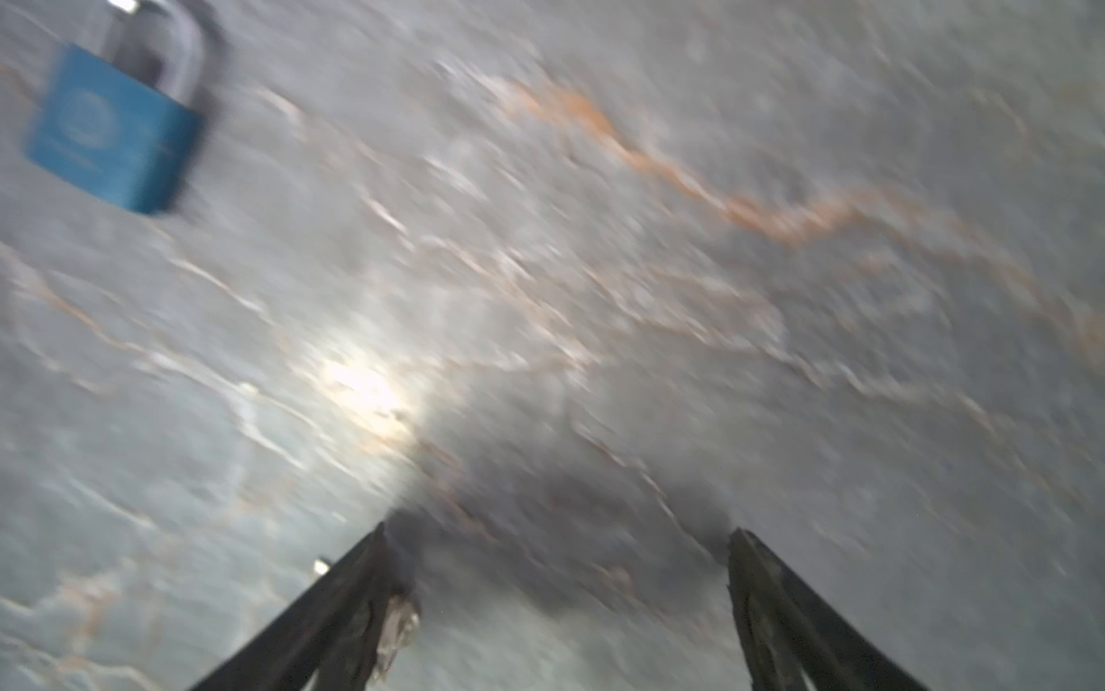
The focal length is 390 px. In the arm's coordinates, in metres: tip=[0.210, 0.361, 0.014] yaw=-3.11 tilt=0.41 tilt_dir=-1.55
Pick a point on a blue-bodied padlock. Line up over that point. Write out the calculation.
Blue-bodied padlock: at (113, 131)
Spot straight below the gripper: (554, 545)
Offset right in the image ~ -0.091 m
Offset up in the image ~ 0.091 m
Image right, in the arm's axes = (cos(yaw), sin(yaw)) = (cos(-3.11), sin(-3.11)) = (-1.000, -0.032)
Image up, in the arm's axes = (-sin(yaw), cos(yaw)) = (0.032, -1.000)
Move = offset right * image right + offset up * image up = -0.091 * (-1.000, -0.032) + 0.091 * (0.032, -1.000) = (0.094, -0.088) m
Target = tip + move = (0.210, 0.361) + (0.094, -0.088) = (0.304, 0.273) m
Distance to move = sqrt(0.094**2 + (-0.088)**2) = 0.129 m
Already lined up (within 0.02 m)? 0.129 >= 0.02, so no
